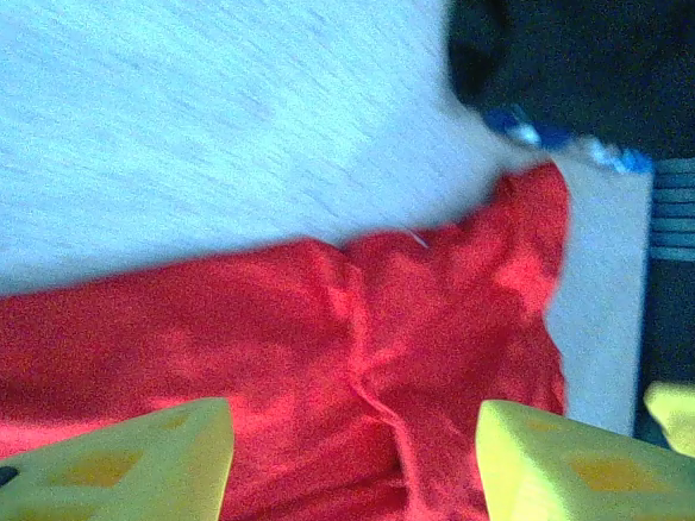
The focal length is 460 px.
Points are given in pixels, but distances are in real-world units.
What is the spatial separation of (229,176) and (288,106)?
5.3 centimetres

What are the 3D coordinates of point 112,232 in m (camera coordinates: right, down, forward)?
(-0.103, -0.012, 0.202)

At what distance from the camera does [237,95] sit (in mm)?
232

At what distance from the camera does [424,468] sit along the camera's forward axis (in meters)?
0.286

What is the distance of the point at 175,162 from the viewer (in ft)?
0.711

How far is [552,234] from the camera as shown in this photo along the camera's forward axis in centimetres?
34.3

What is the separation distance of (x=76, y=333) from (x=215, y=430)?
0.431 ft

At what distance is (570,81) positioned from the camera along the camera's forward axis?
1.009 feet

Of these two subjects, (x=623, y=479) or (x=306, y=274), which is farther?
(x=306, y=274)

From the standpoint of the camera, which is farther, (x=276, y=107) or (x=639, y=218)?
(x=639, y=218)

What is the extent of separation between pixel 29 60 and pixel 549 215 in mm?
323

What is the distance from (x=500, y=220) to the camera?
1.073ft

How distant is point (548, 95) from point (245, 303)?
24.0 cm

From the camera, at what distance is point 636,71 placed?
34.7 centimetres

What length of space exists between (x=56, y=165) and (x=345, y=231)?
6.00 inches

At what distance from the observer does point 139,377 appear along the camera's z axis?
19.7 cm

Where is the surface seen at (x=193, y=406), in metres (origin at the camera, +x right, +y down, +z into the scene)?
(-0.028, 0.027, 0.085)

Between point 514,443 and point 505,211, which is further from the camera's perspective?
point 505,211

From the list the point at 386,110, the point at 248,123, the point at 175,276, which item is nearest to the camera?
the point at 175,276

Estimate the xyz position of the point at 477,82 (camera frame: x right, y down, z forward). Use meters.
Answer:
(0.086, -0.118, 0.304)

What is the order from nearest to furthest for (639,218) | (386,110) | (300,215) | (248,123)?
(248,123) < (300,215) < (386,110) < (639,218)

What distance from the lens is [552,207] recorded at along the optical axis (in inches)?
13.57

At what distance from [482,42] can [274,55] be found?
0.465ft
